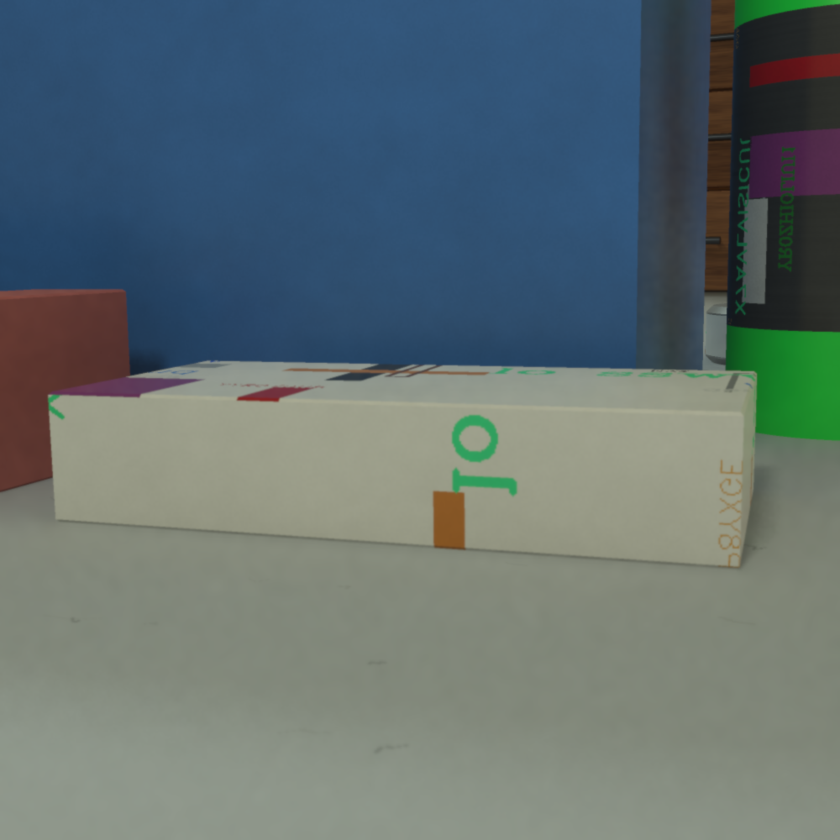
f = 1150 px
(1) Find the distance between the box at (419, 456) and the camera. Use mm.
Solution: Around 276 millimetres.
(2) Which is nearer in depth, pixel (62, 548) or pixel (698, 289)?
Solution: Pixel (62, 548).
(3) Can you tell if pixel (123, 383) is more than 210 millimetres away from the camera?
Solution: Yes.
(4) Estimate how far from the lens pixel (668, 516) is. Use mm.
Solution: Around 260 millimetres.
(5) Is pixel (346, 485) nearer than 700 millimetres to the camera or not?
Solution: Yes.
